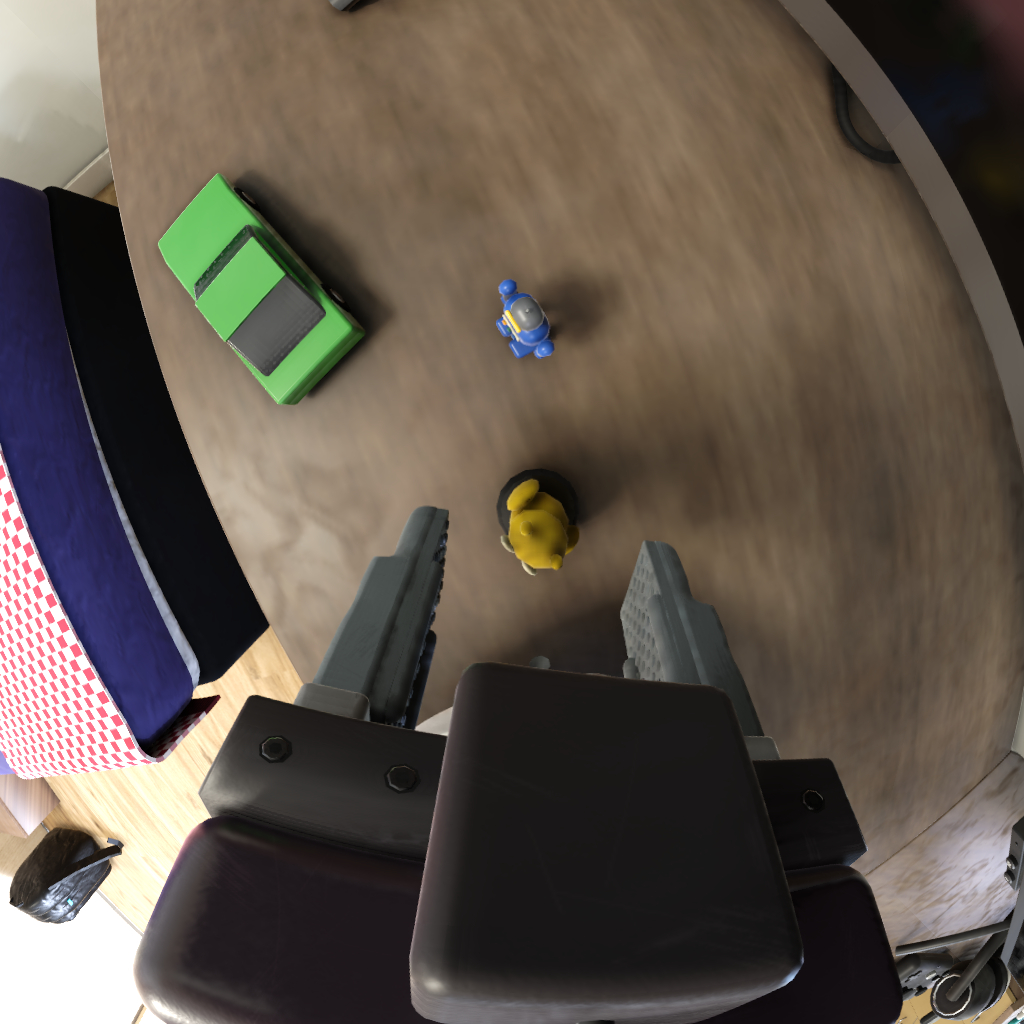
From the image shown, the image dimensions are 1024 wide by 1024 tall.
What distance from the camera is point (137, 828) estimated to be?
1.297 m

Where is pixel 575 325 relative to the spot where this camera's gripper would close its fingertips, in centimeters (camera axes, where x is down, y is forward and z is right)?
(-8.4, 2.8, 1.5)

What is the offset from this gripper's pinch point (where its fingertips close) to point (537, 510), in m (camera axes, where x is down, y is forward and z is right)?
(-0.016, 0.006, 0.000)

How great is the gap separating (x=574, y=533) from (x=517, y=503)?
0.077 feet

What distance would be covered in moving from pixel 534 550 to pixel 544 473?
0.148ft

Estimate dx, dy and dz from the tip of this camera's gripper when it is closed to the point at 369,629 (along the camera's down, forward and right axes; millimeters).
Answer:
(7, -58, -36)

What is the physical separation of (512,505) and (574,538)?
0.078 feet

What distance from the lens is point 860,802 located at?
9.52 inches

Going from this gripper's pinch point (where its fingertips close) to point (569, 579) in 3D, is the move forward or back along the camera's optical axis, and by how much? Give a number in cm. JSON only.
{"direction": "forward", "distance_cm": 5.2}

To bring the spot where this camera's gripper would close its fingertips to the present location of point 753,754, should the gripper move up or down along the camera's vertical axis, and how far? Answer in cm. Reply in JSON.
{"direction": "down", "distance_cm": 2.8}

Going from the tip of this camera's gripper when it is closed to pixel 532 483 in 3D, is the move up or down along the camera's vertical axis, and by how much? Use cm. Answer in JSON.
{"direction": "up", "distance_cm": 2.5}

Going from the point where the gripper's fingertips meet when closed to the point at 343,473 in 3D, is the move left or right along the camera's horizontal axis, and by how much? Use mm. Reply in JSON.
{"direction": "left", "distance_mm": 75}

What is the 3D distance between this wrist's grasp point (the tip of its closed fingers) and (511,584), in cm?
5.5

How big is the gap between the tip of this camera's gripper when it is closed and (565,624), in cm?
6.6

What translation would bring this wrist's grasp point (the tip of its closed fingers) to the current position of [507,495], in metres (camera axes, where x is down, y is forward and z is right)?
(-0.022, 0.040, -0.010)

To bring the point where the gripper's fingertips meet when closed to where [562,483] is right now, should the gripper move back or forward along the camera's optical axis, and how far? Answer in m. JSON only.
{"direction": "forward", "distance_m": 0.039}

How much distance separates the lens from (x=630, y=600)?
15.4 cm

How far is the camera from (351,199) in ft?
0.572

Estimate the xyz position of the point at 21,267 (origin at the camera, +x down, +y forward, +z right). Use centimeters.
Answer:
(-34.5, 45.7, -69.2)

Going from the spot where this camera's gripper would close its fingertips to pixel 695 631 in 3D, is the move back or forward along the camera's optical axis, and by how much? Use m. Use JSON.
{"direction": "back", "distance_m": 0.044}
